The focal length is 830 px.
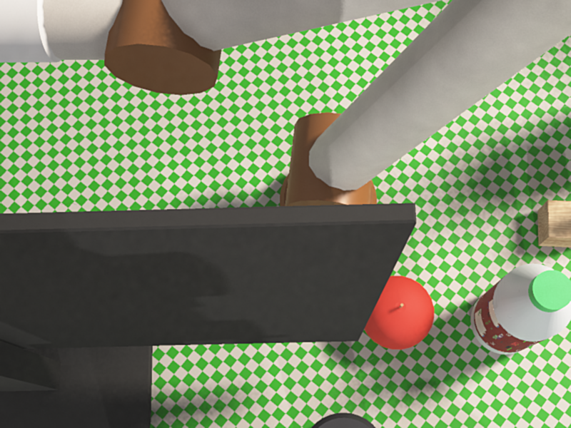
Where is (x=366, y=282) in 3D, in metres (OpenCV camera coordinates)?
(0.042, 0.035, 0.429)

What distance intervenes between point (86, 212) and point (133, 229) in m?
0.019

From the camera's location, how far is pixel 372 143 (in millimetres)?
560

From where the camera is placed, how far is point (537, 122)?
0.823m

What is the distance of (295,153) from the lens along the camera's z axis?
2.228ft

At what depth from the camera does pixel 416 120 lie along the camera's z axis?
0.508 metres

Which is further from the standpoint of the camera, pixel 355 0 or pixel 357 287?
pixel 357 287

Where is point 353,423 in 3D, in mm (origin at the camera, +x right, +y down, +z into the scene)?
(52, 159, 630)

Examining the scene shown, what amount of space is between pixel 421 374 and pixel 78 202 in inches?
14.43

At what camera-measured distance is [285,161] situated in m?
0.818

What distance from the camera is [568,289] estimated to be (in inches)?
24.26

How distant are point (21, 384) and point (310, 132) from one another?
31.7 cm

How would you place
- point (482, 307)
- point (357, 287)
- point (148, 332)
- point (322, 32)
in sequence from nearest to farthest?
1. point (357, 287)
2. point (148, 332)
3. point (482, 307)
4. point (322, 32)

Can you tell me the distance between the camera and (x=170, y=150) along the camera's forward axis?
82.4 centimetres

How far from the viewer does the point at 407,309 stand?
0.714 meters

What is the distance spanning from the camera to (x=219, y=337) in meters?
0.628

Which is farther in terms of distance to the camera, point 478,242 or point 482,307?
point 478,242

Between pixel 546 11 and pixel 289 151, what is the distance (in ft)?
1.519

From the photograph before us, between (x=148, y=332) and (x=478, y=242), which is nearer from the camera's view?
(x=148, y=332)

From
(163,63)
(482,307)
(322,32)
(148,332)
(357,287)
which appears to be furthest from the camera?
(322,32)

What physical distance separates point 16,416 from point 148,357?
0.419 feet

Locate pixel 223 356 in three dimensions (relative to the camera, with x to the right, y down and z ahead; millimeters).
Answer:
(-57, 132, 767)

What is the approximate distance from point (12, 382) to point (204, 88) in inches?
12.17
